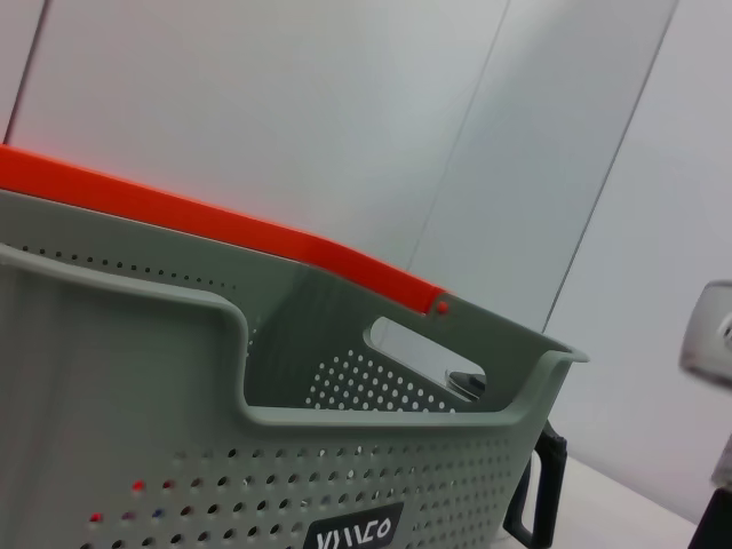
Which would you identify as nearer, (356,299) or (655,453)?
(356,299)

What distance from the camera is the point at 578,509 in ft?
2.463

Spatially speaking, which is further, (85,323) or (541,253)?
(541,253)

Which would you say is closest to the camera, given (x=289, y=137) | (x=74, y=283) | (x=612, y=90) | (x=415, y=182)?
(x=74, y=283)

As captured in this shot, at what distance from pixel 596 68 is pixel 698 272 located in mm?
284

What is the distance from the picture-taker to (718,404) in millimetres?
852

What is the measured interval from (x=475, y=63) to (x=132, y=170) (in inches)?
13.66

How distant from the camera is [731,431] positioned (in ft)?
2.767

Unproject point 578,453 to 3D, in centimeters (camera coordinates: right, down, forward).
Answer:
(29.5, 23.5, 94.3)

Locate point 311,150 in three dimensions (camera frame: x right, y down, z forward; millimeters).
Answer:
(-37, -101, 546)

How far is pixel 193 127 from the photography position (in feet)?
1.528

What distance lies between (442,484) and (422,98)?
380 millimetres

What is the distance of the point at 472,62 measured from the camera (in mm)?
643

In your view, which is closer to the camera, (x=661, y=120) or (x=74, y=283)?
(x=74, y=283)

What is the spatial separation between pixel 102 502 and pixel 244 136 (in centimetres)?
33.6

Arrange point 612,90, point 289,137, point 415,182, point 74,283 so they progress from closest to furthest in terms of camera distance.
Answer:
1. point 74,283
2. point 289,137
3. point 415,182
4. point 612,90

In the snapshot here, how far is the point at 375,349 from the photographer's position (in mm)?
526

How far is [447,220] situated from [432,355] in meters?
0.174

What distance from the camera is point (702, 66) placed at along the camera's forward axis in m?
0.873

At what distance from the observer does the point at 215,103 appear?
47.0cm

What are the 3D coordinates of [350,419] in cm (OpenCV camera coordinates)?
(-0.3, 5.2, 25.7)

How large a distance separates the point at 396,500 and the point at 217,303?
0.151 m

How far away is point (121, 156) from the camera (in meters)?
0.438
